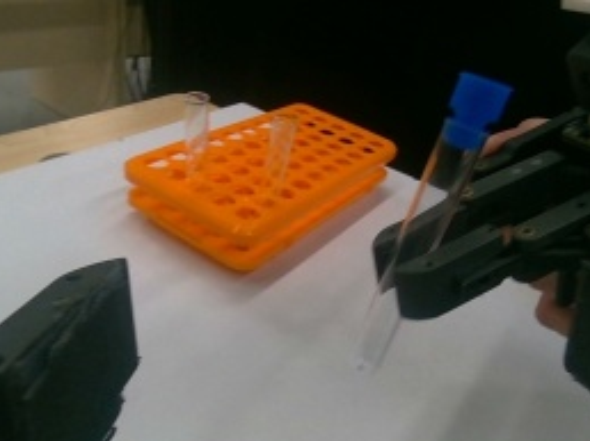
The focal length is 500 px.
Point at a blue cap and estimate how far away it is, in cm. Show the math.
Position in the image: (479, 97)
Edges: (451, 104), (494, 120)
Span in the image = sqrt((494 - 451)^2 + (120 - 104)^2) = 46 px
Actual span: about 1.4 cm
Depth = focal length * actual span / span in the image = 500 * 1.4 / 46 = 15.2 cm
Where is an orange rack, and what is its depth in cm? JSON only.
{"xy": [241, 211], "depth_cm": 34.7}
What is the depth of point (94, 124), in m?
0.556
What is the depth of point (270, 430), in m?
0.266
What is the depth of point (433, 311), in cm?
17.0
